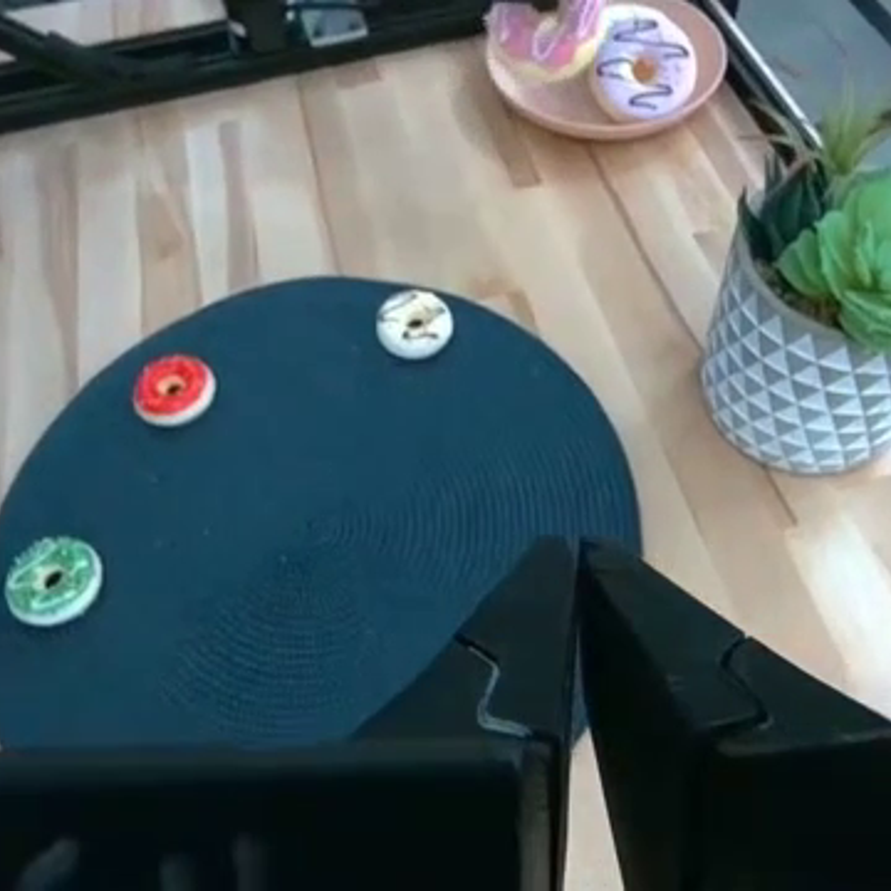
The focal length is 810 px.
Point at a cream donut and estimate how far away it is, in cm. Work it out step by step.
Location: (644, 65)
Endpoints: (592, 64), (694, 64)
Size in pixels = 694 - 592 = 102 px
Physical size ≈ 7.9 cm
Distance = focal length × physical size / size in pixels = 810 × 7.9 / 102 = 62.7 cm
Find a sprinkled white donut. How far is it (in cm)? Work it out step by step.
Location: (412, 313)
Endpoints: (377, 325), (451, 325)
Size in pixels = 451 - 377 = 74 px
Physical size ≈ 4.8 cm
Distance = focal length × physical size / size in pixels = 810 × 4.8 / 74 = 52.5 cm
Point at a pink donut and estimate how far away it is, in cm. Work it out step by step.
Location: (545, 40)
Endpoints: (491, 39), (600, 39)
Size in pixels = 600 - 491 = 109 px
Physical size ≈ 8.8 cm
Distance = focal length × physical size / size in pixels = 810 × 8.8 / 109 = 65.4 cm
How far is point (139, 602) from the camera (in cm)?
44.7
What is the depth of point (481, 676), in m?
0.07
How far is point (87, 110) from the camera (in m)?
0.68
